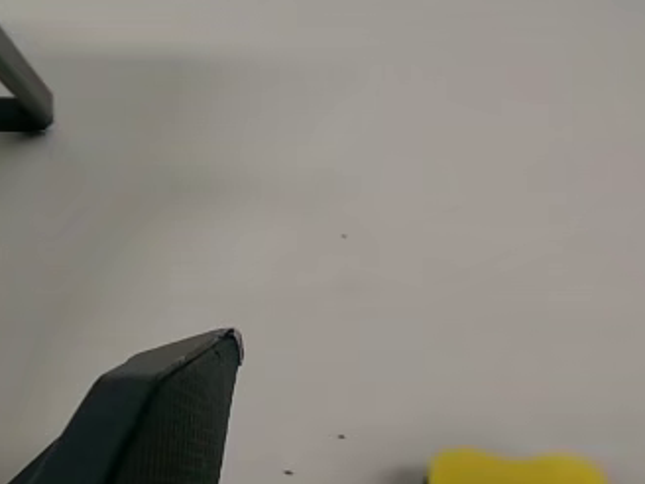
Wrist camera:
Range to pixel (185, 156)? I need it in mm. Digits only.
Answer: 250
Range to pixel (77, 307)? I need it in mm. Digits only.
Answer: 192
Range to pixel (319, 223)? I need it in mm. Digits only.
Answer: 229
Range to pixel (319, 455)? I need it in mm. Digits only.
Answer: 165
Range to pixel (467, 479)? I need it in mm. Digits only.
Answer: 142
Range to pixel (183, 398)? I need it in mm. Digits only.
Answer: 83
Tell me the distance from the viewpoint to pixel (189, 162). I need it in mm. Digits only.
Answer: 247
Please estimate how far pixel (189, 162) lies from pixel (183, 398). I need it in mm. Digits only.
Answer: 171
